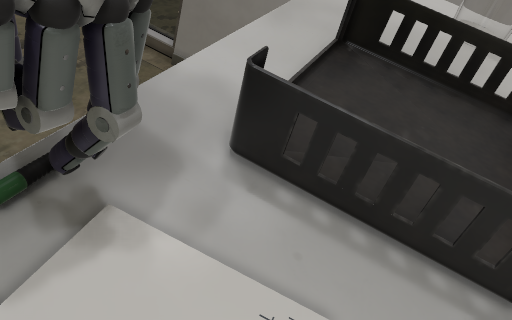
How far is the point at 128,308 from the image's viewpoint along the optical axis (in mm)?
193

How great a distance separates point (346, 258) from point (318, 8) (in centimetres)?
37.8

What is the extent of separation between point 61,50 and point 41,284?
0.311 ft

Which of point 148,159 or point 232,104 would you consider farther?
point 232,104

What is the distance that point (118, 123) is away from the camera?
7.43 inches

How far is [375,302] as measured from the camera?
240 mm

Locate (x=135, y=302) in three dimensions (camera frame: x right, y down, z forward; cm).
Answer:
(-5.0, 5.9, 19.6)

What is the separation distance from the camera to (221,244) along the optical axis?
9.53 inches

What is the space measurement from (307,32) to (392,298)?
31.9 centimetres

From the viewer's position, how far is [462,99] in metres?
0.455

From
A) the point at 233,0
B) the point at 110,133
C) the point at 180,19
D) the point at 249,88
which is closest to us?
the point at 110,133

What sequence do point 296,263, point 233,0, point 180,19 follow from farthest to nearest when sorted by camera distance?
point 180,19, point 233,0, point 296,263

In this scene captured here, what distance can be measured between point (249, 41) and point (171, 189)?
0.218 m

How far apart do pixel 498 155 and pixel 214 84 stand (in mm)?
238

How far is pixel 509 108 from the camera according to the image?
449mm

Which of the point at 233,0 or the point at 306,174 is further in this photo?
the point at 233,0

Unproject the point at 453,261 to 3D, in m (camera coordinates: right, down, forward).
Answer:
(0.111, 0.057, 0.266)

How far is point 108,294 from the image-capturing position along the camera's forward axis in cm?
19.6

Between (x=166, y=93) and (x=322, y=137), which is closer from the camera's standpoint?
(x=322, y=137)

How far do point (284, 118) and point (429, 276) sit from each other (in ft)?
0.394

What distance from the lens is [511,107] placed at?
1.470 ft

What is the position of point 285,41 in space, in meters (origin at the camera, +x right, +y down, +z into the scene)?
(0.029, -0.115, 0.458)

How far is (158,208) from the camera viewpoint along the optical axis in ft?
0.818
